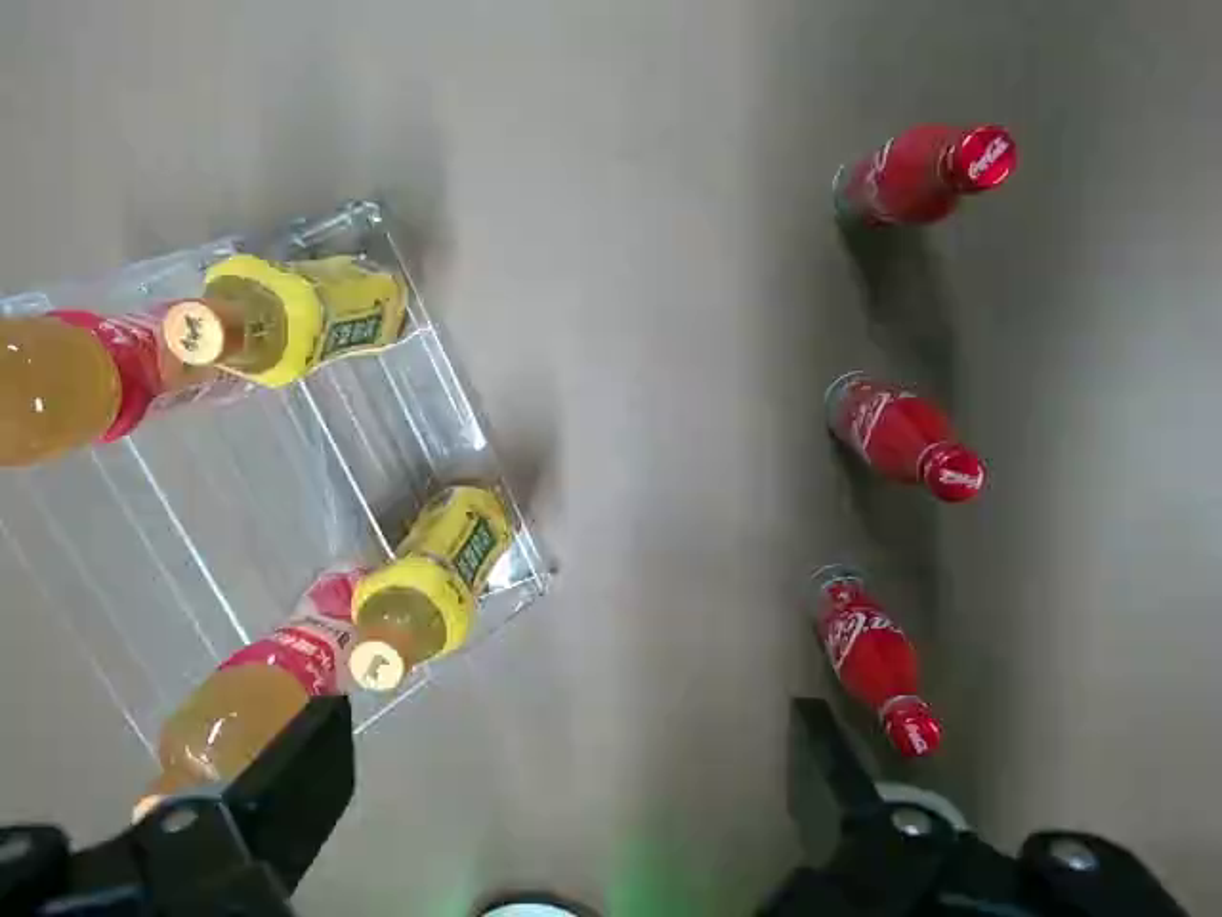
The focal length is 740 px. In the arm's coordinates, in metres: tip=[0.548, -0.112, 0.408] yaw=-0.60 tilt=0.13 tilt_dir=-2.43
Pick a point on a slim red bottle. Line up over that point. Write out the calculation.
Slim red bottle: at (871, 658)
Where the gripper would land: (629, 399)
Gap right in the picture: about 0.155 m
Gap up in the picture: about -0.146 m
Picture right, in the arm's axes = (cos(yaw), sin(yaw)) = (cos(-0.60), sin(-0.60)) = (0.825, -0.565)
Picture up, in the arm's axes = (-sin(yaw), cos(yaw)) = (0.565, 0.825)
Move = gap right * picture right + gap up * picture up = 0.155 * (0.825, -0.565) + (-0.146) * (0.565, 0.825) = (0.045, -0.208) m
New position = tip + move = (0.548, -0.112) + (0.045, -0.208) = (0.593, -0.320) m
Distance to move = sqrt(0.045^2 + (-0.208)^2) = 0.213 m
Lined up already (within 0.02 m)? 0.213 >= 0.02, so no
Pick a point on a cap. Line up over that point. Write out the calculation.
Cap: at (982, 161)
Where the gripper would land: (629, 399)
Gap right in the picture: about 0.164 m
Gap up in the picture: about 0.136 m
Picture right, in the arm's axes = (cos(yaw), sin(yaw)) = (cos(-0.60), sin(-0.60)) = (0.825, -0.565)
Picture up, in the arm's axes = (-sin(yaw), cos(yaw)) = (0.565, 0.825)
Move = gap right * picture right + gap up * picture up = 0.164 * (0.825, -0.565) + 0.136 * (0.565, 0.825) = (0.212, 0.020) m
New position = tip + move = (0.548, -0.112) + (0.212, 0.020) = (0.760, -0.092) m
Distance to move = sqrt(0.212^2 + 0.020^2) = 0.213 m
Lined up already (within 0.02 m)? 0.213 >= 0.02, so no
